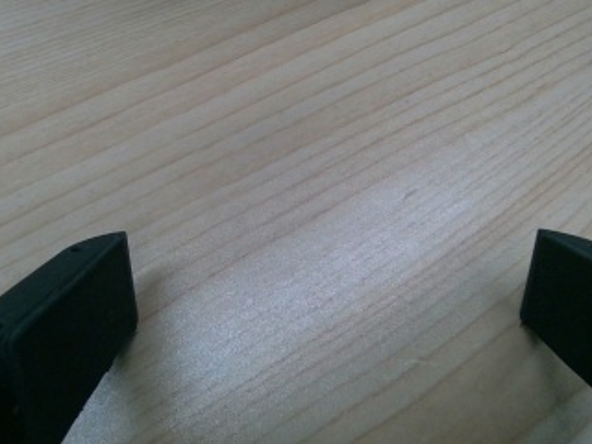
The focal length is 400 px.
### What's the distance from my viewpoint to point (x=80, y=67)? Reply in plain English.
I'd estimate 164 millimeters.

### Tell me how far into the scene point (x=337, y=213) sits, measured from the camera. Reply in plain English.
About 138 millimeters from the camera.

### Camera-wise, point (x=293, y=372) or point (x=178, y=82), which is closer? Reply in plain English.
Going with point (x=293, y=372).

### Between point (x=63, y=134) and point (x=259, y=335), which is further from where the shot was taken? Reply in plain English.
Probably point (x=63, y=134).

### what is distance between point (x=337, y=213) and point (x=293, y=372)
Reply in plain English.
Roughly 54 millimeters in a straight line.

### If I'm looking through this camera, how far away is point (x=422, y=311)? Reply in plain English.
Close to 125 millimeters.

